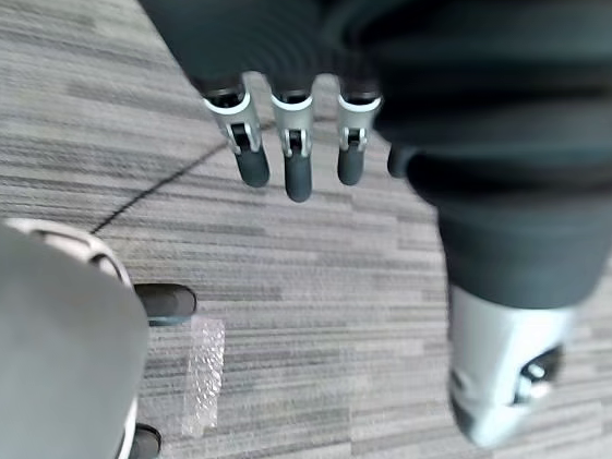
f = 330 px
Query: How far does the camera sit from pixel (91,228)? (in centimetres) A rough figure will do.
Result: 52 cm
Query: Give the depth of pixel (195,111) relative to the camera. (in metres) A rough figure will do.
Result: 0.59 m
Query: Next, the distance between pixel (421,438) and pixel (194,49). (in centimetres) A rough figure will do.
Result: 75 cm
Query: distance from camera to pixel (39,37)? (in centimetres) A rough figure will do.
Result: 54 cm
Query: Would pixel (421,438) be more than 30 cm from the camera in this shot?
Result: Yes
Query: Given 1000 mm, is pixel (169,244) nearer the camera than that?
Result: Yes
